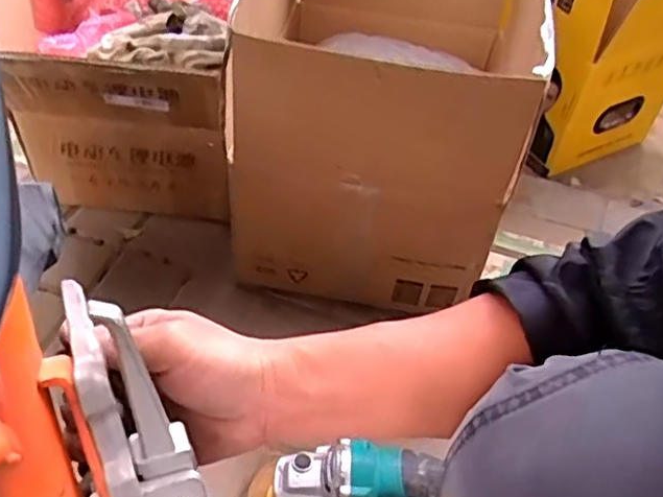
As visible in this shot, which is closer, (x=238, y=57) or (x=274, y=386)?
(x=274, y=386)

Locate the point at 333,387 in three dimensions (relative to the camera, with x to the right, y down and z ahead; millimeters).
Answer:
(1, 75, 365)

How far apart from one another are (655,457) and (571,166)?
3.340 ft

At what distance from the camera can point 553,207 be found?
1056 millimetres

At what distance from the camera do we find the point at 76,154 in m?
0.902

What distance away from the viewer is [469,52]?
1109 millimetres

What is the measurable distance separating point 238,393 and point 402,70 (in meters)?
0.366

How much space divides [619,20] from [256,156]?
57.7 cm

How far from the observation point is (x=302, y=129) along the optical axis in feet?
2.258

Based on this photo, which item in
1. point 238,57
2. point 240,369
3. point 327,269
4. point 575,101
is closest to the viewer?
point 240,369

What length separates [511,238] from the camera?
0.992 m

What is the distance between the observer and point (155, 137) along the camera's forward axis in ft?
2.844

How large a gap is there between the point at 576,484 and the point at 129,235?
0.784 meters

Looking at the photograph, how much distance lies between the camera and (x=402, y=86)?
625mm

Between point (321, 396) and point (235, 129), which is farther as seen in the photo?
point (235, 129)

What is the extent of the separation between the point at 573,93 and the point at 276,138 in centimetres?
56.6

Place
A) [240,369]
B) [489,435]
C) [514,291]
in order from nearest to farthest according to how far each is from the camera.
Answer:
1. [489,435]
2. [240,369]
3. [514,291]

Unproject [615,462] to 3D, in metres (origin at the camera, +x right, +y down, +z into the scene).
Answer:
(0.103, 0.077, 0.248)

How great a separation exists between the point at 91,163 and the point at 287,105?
36.8cm

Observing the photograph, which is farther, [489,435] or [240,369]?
[240,369]

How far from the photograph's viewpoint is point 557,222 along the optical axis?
3.373 ft

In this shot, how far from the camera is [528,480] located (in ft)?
0.862

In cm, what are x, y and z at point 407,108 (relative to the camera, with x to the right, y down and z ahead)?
(7.0, -12.9, 64.5)
